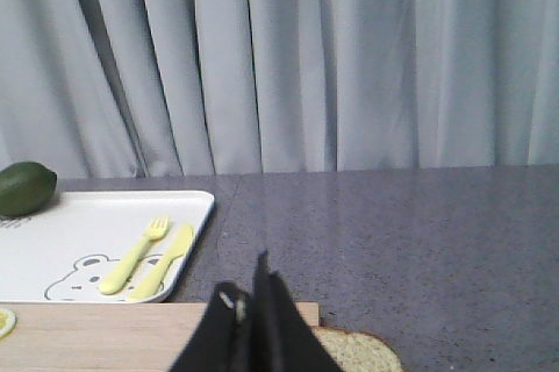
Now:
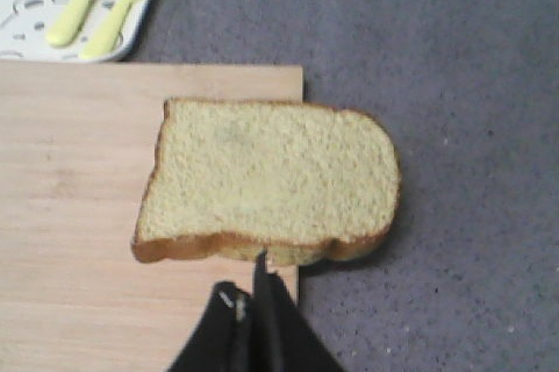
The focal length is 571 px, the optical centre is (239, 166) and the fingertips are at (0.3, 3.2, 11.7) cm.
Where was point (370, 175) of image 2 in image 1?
out of view
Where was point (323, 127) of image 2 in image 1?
[337, 346]
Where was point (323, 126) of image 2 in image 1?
[337, 345]
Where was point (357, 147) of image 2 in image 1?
[368, 363]
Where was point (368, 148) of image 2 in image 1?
[378, 364]
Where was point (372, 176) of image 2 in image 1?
out of view
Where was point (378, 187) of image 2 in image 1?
out of view
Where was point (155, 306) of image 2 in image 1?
out of view
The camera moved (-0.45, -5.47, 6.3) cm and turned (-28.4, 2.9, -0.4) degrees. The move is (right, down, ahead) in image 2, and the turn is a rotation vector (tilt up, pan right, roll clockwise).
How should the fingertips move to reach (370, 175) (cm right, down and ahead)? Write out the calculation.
Same point in image 1: out of view, so can't triangulate
Depth by eye ≈ 31.8 cm
Right of the camera = (x − centre x) × depth / focal length = (370 − 239) × 31.8 / 571 = 7.3 cm
Down from the camera = (y − centre y) × depth / focal length = (175 − 166) × 31.8 / 571 = 0.5 cm
From the fingertips = (right, down, depth) − fingertips = (7.3, 0.5, 31.8) − (0.3, 3.2, 11.7) = (7.0, -2.7, 20.1) cm
Is that point where the fingertips would close? no
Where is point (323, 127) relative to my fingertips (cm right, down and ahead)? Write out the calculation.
Same point in image 1: (337, 346)
Lens distortion: small
Corrected for the turn = (337, 346) rotated by (28.4, -2.9, 0.4) degrees = (304, 56)
Parallax in y = 56 − 127 = -71 px
Pixels from centre = 56 − 166 = -110 px
Depth = (focal length × move down − pixels from centre × move ahead) / parallax = (571 × (-5.47) − (-110) × 6.3) / (-71) = (-3123.37 − (-693)) / (-71) = -2430.37 / (-71) = 34.2 cm
Right of the camera = (x − centre x) × depth / focal length = (323 − 239) × 34.2 / 571 = 5.0 cm
Down from the camera = (y − centre y) × depth / focal length = (127 − 166) × 34.2 / 571 = -2.3 cm
From the fingertips = (right, down, depth) − fingertips = (5.0, -2.3, 34.2) − (0.3, 3.2, 11.7) = (4.7, -5.5, 22.5) cm
Is that point where the fingertips would close? no
